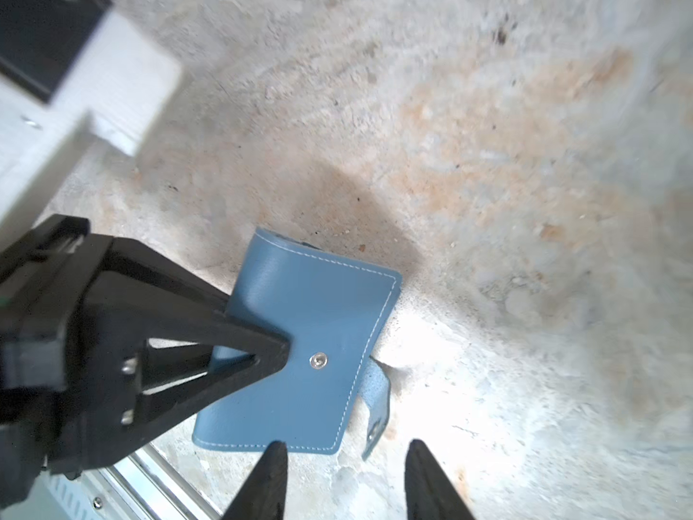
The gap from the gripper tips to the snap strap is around eight centimetres.
